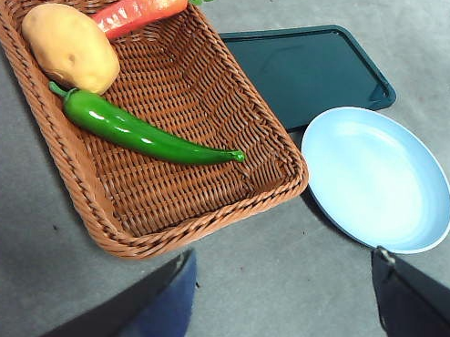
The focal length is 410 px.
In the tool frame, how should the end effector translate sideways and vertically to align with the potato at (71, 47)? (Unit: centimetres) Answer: 18.1 cm left, 5.2 cm up
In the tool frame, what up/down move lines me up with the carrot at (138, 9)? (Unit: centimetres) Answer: 8.4 cm up
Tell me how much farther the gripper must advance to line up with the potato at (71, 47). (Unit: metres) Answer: 0.253 m
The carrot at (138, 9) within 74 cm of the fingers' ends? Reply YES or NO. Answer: YES
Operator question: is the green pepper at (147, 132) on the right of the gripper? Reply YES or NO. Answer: NO
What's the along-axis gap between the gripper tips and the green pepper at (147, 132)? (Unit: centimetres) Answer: 24.4 cm
